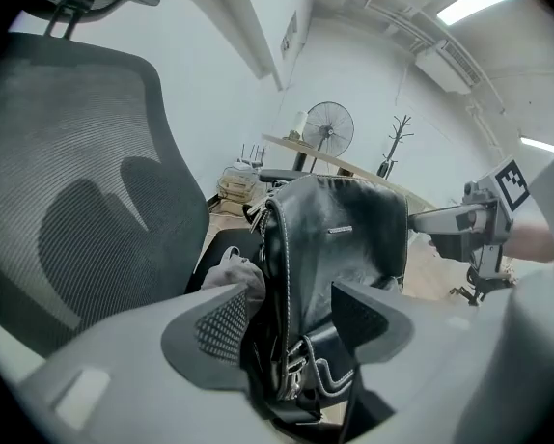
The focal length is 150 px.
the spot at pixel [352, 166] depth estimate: 0.4 meters.
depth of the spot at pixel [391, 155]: 1.6 meters.
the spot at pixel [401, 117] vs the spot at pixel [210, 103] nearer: The spot at pixel [210, 103].
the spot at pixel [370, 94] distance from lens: 1.4 meters.
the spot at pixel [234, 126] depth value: 1.1 meters.
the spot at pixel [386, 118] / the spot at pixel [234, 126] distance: 2.2 meters.
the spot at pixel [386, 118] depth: 1.6 meters.
